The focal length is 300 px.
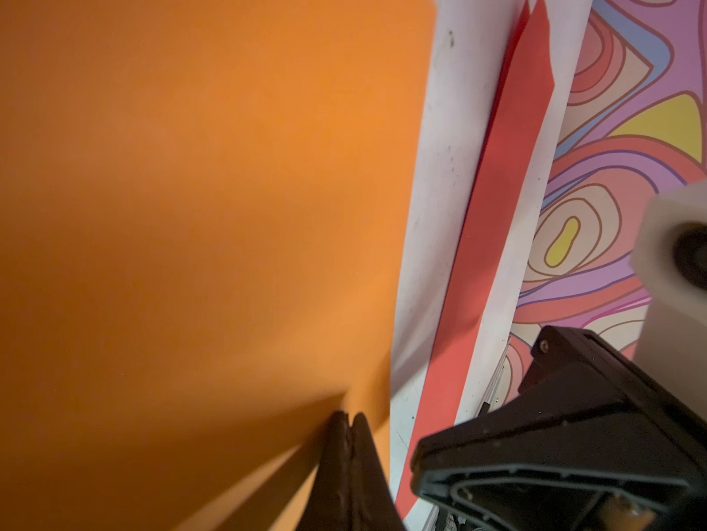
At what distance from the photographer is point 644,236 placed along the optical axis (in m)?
0.099

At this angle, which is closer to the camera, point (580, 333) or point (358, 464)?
point (358, 464)

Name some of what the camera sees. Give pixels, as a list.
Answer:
- red paper strip [502,207]

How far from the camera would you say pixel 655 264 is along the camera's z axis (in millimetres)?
99

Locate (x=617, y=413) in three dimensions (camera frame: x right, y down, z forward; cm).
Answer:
(9.4, 4.9, 10.9)

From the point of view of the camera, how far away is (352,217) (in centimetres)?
6.9

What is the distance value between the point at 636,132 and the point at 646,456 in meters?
0.574

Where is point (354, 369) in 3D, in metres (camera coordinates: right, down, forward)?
(0.000, 0.032, 0.098)

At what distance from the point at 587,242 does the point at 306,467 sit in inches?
24.92

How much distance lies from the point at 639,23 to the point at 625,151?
0.171m

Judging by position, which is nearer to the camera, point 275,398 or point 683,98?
point 275,398

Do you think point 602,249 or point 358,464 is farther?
point 602,249

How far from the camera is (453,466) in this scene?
0.111m

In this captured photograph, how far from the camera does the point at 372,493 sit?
0.064m

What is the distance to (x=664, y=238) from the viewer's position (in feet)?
0.314

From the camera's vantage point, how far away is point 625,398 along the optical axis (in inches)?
4.47

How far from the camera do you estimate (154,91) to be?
0.117 ft
